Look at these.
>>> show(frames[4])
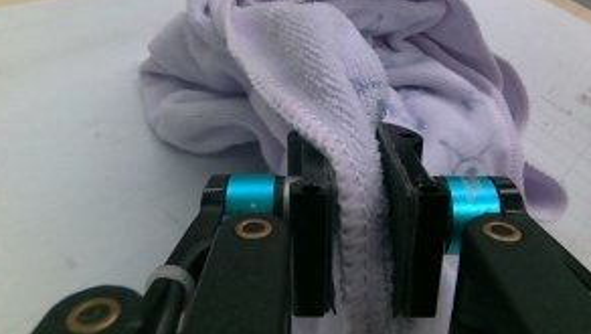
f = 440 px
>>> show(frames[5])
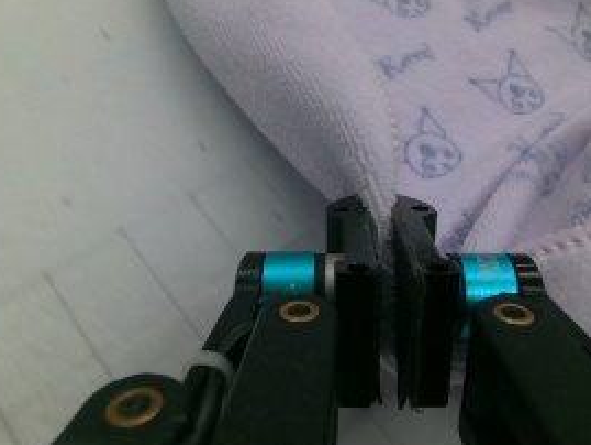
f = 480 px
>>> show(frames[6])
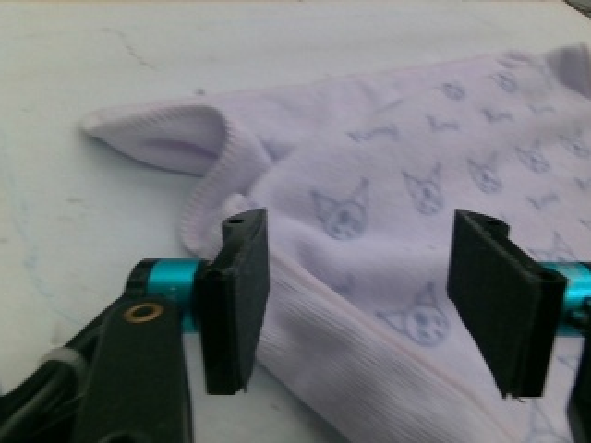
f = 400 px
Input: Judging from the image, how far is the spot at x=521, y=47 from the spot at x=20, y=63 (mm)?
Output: Around 396 millimeters.
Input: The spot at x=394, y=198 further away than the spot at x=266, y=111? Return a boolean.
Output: False
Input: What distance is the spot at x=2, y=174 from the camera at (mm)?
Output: Around 159 millimeters.
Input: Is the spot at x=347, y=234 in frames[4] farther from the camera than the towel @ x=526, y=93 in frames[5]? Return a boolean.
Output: False
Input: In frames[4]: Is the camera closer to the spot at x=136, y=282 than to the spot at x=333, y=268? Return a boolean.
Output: False
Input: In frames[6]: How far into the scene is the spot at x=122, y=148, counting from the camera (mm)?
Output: Around 174 millimeters.
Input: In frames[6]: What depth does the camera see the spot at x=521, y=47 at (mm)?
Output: Around 367 millimeters.
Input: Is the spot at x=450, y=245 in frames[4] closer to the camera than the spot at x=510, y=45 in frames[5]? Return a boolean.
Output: True
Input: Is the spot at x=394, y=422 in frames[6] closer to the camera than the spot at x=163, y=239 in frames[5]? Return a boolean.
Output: True
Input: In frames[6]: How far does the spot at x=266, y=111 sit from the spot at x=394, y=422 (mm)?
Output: Around 165 millimeters.
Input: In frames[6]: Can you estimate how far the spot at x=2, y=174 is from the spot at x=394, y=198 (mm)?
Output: Around 159 millimeters.
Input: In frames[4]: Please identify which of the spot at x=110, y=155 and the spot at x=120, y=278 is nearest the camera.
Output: The spot at x=120, y=278.
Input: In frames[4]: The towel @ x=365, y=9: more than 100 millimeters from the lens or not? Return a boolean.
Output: True
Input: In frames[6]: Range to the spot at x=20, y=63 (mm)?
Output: Around 199 millimeters.
